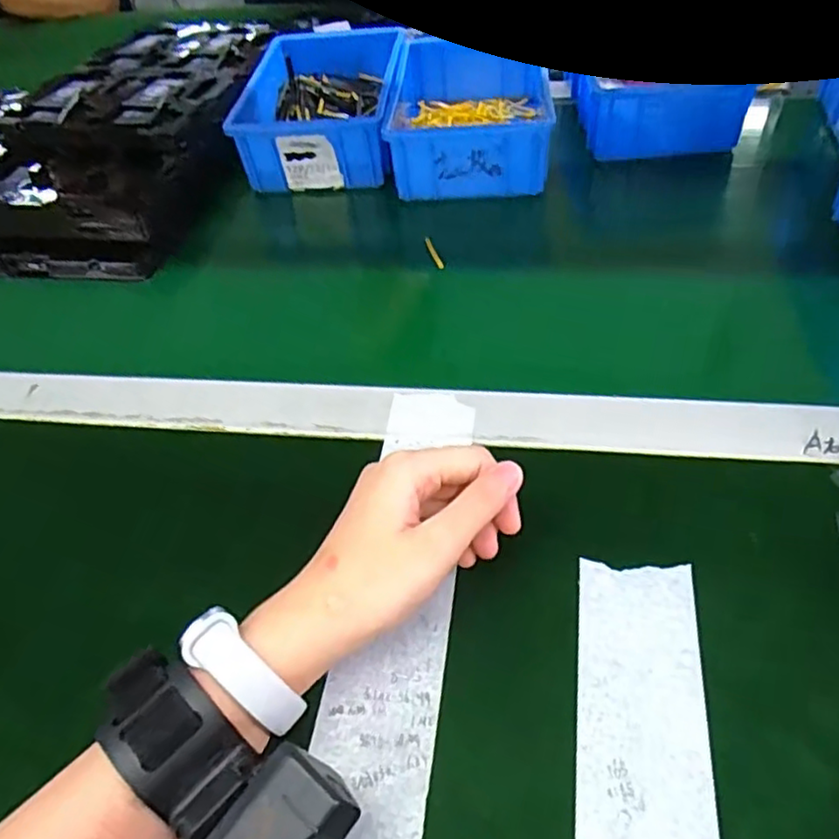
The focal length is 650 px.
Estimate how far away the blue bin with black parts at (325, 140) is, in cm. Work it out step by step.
Endpoints: (230, 111), (388, 110)
True span ~ 15.7 cm
Apparent span = sqrt((388 - 230)**2 + (111 - 110)**2) = 158 px
Distance from the camera = focal length * true span / apparent span = 650 * 15.7 / 158 = 64.6 cm
